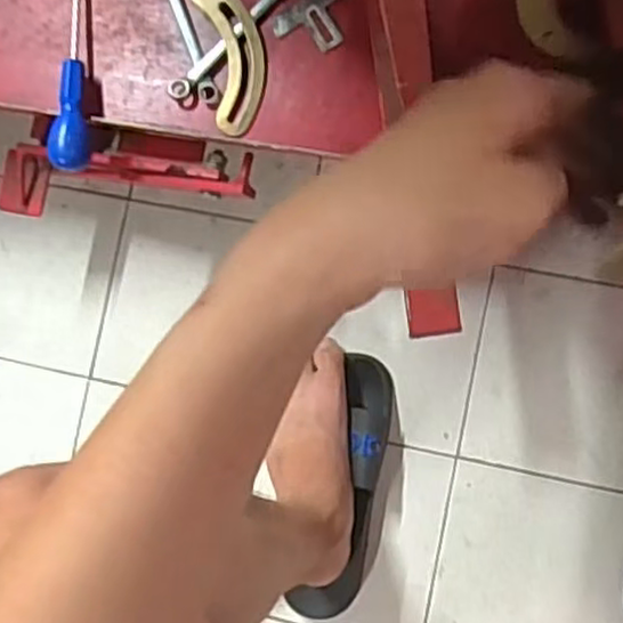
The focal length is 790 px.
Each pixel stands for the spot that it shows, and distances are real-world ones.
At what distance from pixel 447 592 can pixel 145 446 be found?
0.627m

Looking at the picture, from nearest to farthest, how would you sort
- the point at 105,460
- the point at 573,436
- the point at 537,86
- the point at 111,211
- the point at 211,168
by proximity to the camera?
the point at 105,460
the point at 537,86
the point at 211,168
the point at 573,436
the point at 111,211

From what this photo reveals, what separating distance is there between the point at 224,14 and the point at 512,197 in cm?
48.9

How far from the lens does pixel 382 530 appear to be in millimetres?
798

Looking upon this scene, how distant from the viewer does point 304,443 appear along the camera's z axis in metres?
0.738

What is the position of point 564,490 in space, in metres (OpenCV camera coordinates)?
(0.247, 0.175, 0.768)

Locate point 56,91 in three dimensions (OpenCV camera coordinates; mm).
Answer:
(-219, -188, 688)

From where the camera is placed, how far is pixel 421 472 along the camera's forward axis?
797 millimetres

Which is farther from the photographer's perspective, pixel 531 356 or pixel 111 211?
pixel 111 211

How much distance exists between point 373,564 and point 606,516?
0.766ft

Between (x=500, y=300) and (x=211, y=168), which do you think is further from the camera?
(x=500, y=300)

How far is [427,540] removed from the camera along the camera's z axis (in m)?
0.793

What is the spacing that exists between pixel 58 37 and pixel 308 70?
220 mm

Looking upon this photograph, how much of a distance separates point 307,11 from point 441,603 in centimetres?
56.9

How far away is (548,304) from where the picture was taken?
78.1 centimetres

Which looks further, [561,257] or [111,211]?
[111,211]

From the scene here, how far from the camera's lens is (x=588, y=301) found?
0.778 metres

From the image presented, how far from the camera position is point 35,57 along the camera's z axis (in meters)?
0.691

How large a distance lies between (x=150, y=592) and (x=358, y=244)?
12.6 centimetres

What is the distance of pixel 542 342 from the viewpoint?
0.780m

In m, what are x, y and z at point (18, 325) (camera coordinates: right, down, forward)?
(-0.318, 0.016, 0.870)

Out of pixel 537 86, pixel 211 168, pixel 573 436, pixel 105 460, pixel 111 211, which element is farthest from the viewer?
pixel 111 211

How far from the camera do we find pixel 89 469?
0.792ft
